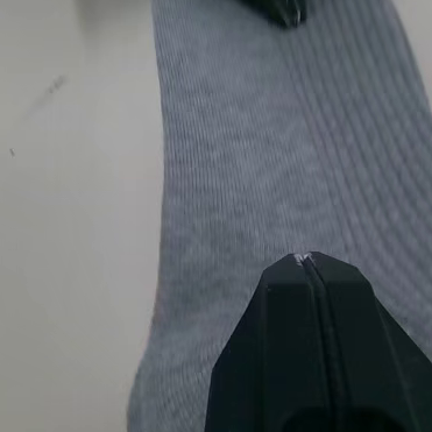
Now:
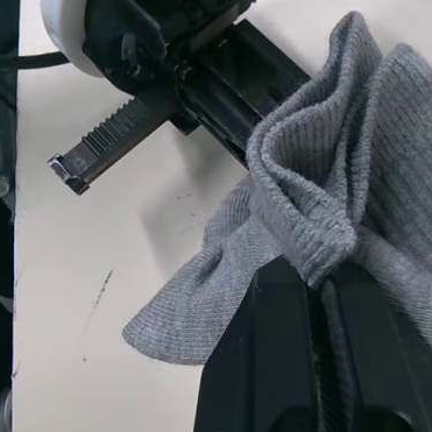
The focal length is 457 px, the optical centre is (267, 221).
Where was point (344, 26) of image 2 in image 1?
out of view
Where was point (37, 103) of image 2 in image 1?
out of view
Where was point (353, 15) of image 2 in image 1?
out of view
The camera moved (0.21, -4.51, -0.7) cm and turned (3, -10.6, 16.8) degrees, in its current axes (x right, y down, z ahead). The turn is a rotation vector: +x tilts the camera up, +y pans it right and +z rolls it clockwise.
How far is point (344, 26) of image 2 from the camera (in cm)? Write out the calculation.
In image 1: out of view, so can't triangulate
Depth ≈ 10.4 cm
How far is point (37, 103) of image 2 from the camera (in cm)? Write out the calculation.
In image 1: out of view, so can't triangulate
Depth ≈ 28.4 cm
